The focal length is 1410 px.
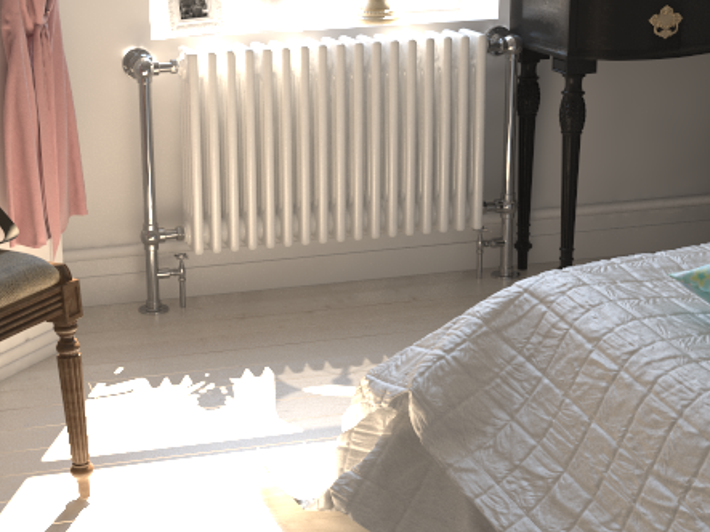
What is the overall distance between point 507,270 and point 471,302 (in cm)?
24

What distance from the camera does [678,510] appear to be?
178cm

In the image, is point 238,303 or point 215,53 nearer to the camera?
point 215,53

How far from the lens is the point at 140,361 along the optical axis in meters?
3.31

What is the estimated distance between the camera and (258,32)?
3.66 metres

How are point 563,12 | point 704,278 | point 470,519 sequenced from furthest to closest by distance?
point 563,12
point 470,519
point 704,278

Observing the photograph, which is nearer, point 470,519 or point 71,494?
point 470,519

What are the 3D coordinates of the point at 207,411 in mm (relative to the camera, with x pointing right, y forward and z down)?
(-316, 3023, 311)

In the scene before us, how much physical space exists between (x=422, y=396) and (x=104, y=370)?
1.24m

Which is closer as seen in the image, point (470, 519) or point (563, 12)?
point (470, 519)

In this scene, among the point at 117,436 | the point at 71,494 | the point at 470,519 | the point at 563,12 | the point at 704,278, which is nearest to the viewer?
the point at 704,278

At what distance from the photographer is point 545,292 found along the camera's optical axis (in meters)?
2.24

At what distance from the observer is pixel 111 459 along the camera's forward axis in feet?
9.12

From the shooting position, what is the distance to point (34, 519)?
8.28ft

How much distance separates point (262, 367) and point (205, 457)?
51 centimetres

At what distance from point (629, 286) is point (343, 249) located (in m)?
1.74

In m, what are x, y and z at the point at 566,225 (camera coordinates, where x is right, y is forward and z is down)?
(0.54, 3.73, -0.11)

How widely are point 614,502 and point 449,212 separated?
1986mm

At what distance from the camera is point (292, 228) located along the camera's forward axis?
3657mm

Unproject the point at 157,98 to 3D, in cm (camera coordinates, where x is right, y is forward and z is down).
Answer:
(-51, 361, -43)

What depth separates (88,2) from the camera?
3.49 metres

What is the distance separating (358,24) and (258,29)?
27 cm

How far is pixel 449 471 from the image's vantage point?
214cm
